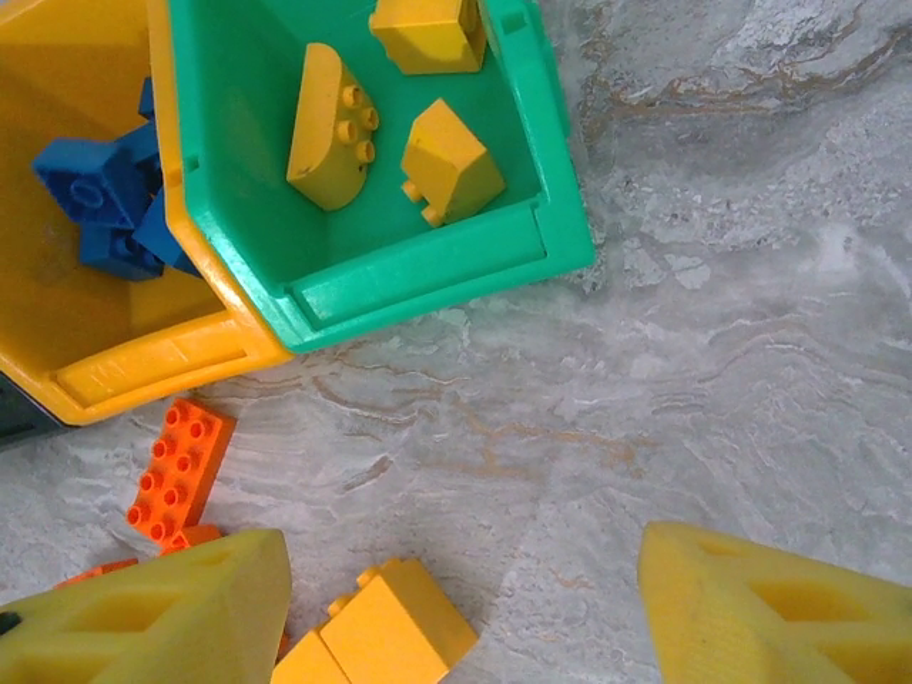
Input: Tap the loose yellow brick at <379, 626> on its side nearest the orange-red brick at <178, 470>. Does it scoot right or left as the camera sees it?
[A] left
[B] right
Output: B
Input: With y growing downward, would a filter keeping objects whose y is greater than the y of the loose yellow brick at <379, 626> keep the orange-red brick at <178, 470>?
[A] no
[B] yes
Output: A
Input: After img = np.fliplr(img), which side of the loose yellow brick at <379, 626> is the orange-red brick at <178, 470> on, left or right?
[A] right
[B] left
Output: A
